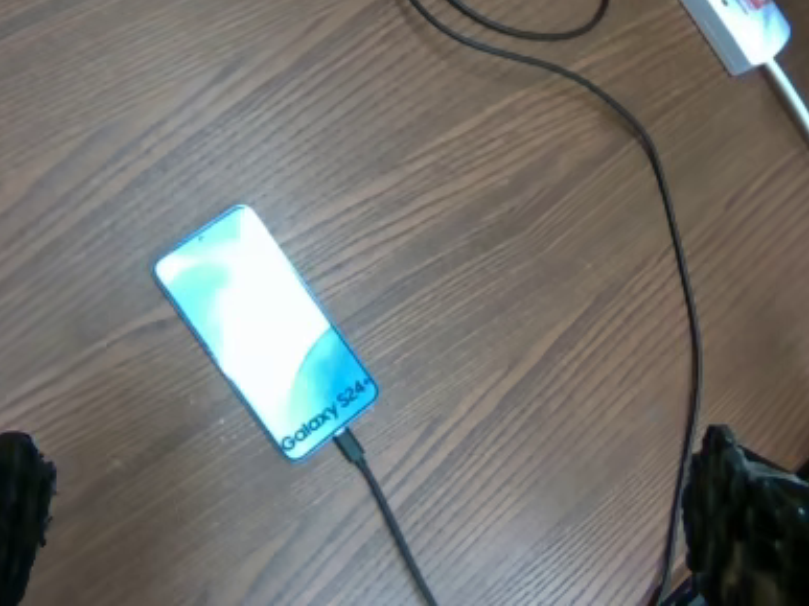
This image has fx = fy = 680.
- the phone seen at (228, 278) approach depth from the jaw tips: 12.3 inches
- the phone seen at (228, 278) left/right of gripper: left
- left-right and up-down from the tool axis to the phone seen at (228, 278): 3.8 inches left, then 5.9 inches down
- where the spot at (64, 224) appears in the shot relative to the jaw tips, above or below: above
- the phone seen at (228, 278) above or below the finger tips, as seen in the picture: above
